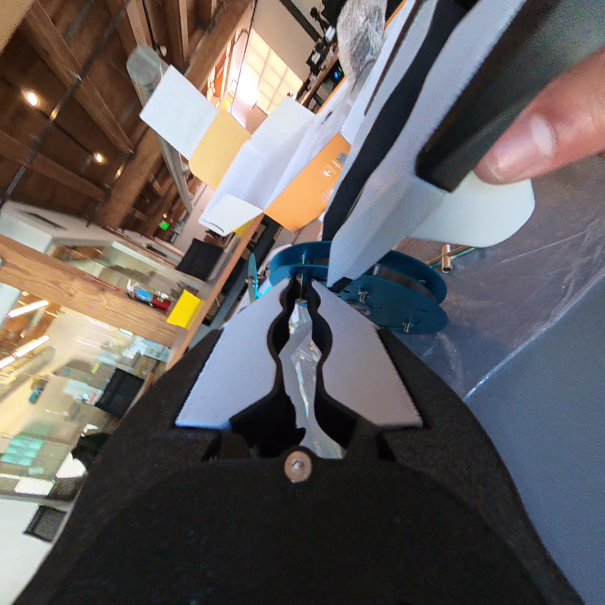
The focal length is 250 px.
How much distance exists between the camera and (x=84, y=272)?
2330mm

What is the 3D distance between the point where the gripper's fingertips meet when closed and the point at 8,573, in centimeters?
664.0

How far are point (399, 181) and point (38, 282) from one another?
2.948 meters

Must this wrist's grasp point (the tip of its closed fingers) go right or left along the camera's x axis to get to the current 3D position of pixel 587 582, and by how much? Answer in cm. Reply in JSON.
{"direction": "right", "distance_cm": 10.1}

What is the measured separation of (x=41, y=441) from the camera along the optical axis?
3711 millimetres

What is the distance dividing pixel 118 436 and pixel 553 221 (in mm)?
233

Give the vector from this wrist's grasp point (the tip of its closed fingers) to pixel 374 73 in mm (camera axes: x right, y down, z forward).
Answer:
(105, -318, 215)

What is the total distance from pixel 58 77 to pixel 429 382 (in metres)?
5.513

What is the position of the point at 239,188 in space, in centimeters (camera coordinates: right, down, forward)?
(-21.2, -38.3, 85.3)

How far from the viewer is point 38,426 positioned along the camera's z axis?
3685 millimetres

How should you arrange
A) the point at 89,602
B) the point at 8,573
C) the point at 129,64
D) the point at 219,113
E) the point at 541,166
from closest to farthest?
the point at 89,602 → the point at 541,166 → the point at 219,113 → the point at 129,64 → the point at 8,573

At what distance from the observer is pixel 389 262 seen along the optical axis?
0.440 feet

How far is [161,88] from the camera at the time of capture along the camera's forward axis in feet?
3.366

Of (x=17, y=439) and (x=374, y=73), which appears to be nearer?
(x=374, y=73)

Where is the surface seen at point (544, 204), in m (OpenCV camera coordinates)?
(0.156, -0.063, 0.163)

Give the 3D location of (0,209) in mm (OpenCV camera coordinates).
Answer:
(-3471, -1073, 2914)

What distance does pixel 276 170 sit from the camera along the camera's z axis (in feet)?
2.271

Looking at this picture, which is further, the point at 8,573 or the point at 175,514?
the point at 8,573

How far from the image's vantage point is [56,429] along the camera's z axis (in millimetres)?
3768

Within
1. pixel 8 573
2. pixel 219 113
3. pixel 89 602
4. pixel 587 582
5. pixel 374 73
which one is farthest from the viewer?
pixel 8 573

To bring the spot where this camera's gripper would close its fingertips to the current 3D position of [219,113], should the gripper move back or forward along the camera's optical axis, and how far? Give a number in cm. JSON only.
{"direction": "forward", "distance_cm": 102.0}

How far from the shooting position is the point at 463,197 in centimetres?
8.6

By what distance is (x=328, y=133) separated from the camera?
493 mm

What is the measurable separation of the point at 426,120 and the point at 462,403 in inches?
3.01

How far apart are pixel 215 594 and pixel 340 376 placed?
0.050 meters

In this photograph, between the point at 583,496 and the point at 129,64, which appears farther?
the point at 129,64

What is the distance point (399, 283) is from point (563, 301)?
0.285 ft
